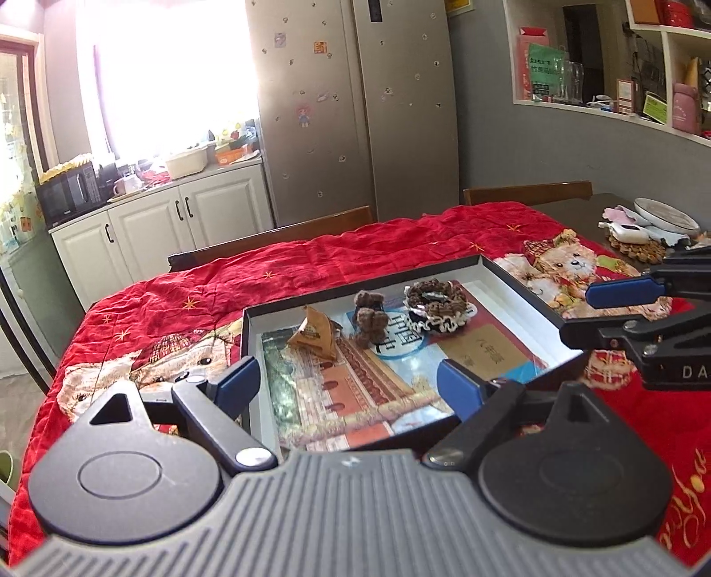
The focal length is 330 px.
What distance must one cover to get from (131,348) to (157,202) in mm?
1423

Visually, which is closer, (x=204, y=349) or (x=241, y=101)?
(x=204, y=349)

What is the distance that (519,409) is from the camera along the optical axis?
8.3 cm

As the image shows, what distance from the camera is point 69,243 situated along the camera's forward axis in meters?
1.39

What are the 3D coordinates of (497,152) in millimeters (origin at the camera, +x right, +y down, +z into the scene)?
(663, -594, 1325)

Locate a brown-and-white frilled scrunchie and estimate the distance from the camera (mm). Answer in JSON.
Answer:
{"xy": [440, 306], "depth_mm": 337}

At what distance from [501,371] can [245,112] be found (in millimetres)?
2028

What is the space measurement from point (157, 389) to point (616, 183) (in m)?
1.27

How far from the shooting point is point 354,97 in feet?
4.09

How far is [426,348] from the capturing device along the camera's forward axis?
339mm

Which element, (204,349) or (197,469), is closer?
(197,469)

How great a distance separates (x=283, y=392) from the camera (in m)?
0.31

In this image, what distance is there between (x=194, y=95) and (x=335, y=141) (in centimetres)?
114.7

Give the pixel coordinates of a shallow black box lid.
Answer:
(525, 284)

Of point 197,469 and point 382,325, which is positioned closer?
point 197,469

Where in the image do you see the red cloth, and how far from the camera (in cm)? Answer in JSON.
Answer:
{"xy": [311, 262], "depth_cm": 54.5}

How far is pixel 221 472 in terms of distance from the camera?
0.06m

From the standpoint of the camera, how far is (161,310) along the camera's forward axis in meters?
0.46

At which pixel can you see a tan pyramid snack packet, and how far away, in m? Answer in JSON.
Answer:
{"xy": [313, 334], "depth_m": 0.332}

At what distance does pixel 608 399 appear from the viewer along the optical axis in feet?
0.78

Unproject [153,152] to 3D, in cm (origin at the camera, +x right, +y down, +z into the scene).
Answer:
(-126.8, -82.7, 171.8)

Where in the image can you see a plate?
(662, 213)
